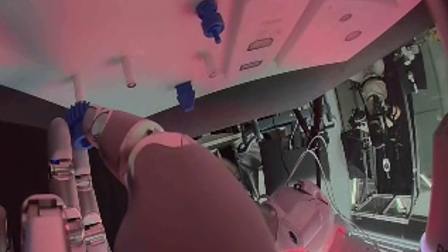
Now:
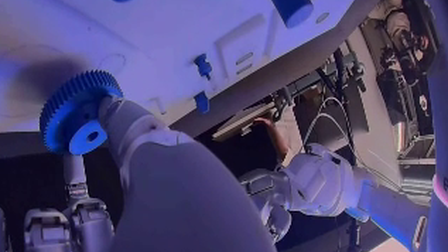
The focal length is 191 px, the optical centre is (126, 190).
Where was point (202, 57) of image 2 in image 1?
[213, 6]
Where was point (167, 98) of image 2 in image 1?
[141, 70]
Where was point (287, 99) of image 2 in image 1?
[256, 134]
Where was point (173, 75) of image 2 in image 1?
[159, 23]
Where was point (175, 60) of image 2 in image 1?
out of view
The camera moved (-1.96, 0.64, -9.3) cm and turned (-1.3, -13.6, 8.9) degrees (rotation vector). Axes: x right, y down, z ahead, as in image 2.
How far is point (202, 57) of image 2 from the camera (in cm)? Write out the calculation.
Same point in image 1: (213, 6)
Lens distortion: too large to triangulate
Depth ~ 16.8 cm
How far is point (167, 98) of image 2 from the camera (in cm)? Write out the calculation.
Same point in image 1: (141, 70)
Lens distortion: too large to triangulate
Depth ~ 24.2 cm
